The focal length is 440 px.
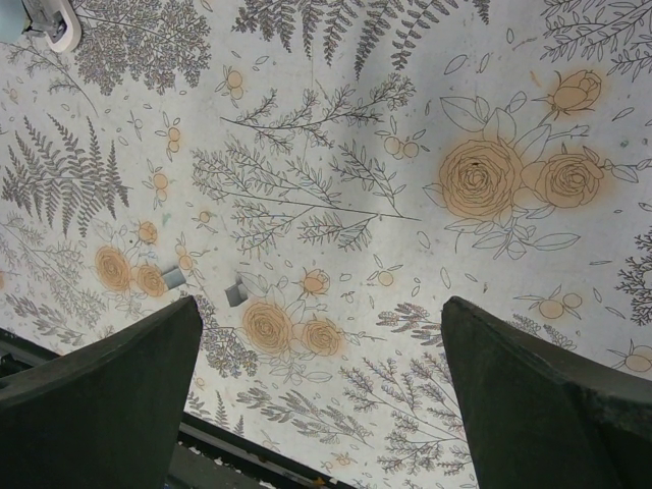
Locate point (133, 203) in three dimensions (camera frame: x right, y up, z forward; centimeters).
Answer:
(-14.4, 3.1, 32.9)

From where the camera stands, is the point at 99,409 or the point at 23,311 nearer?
the point at 99,409

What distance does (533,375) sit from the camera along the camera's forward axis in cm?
8.3

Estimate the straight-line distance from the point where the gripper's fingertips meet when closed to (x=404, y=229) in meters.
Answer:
0.114

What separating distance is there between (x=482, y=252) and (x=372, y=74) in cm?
11.0

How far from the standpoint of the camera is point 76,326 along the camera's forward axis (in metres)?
0.401

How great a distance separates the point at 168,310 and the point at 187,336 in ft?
0.044

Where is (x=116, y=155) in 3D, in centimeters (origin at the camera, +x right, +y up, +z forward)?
(-15.4, 6.6, 32.2)

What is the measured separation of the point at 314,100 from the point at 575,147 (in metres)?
0.135

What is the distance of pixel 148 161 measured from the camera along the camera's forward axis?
31.1 cm

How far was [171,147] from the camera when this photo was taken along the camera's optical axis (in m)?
0.299

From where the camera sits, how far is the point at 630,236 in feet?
0.676

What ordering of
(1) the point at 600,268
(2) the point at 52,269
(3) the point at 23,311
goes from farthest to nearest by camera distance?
1. (3) the point at 23,311
2. (2) the point at 52,269
3. (1) the point at 600,268

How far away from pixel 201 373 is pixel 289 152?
19.7 cm

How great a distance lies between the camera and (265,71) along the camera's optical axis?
25.7 centimetres

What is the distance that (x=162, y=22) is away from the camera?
0.275 m

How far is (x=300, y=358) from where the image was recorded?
0.306m

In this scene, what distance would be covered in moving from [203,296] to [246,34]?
18.2 centimetres

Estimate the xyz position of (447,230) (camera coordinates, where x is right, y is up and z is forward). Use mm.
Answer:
(66, 7, 240)

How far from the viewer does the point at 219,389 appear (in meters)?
0.348

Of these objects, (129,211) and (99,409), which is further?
(129,211)

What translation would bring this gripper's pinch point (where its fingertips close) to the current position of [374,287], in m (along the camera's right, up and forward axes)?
(0.031, -0.006, 0.118)

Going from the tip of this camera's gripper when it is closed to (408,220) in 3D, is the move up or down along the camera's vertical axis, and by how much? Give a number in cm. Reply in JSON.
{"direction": "up", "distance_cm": 3.3}

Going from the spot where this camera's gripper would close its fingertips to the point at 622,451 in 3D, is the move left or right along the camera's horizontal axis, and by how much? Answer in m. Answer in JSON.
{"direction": "right", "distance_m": 0.042}

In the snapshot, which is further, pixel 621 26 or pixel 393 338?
pixel 393 338

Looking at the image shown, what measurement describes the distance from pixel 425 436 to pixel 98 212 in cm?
29.5

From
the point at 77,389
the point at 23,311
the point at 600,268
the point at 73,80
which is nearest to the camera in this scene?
the point at 77,389
